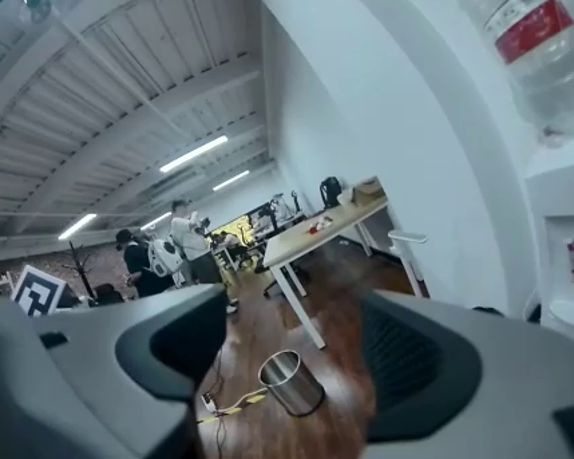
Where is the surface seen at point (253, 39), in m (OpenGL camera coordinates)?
(-0.408, 2.120, -1.642)

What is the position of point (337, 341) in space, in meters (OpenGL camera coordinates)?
(0.346, -0.801, -1.357)

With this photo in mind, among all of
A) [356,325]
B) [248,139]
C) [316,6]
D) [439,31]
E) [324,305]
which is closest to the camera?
[439,31]

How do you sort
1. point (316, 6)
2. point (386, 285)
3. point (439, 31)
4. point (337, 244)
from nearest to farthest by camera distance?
point (439, 31), point (316, 6), point (386, 285), point (337, 244)

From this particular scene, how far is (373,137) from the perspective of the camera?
77.7cm

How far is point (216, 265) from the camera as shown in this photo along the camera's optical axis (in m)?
2.895

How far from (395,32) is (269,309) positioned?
8.377 ft

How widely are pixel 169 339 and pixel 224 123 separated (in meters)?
4.303

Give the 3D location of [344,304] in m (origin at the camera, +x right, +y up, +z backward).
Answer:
(0.492, -0.664, -1.723)

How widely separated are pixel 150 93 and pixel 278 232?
8.154 feet

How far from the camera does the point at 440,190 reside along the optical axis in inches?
23.32

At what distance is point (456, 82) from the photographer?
1.320ft

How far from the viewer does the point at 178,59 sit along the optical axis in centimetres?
161.9

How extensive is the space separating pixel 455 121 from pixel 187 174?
4.994 meters

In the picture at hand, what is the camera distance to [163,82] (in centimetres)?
183.7

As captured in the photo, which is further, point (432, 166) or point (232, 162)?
point (232, 162)

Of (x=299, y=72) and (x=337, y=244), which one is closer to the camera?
(x=299, y=72)

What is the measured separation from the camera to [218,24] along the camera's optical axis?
1.385 metres

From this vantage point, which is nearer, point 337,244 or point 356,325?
point 356,325

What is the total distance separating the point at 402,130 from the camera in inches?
23.68

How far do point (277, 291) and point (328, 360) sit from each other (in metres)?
1.587

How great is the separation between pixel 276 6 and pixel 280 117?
7.239 feet

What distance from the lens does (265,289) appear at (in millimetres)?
2786
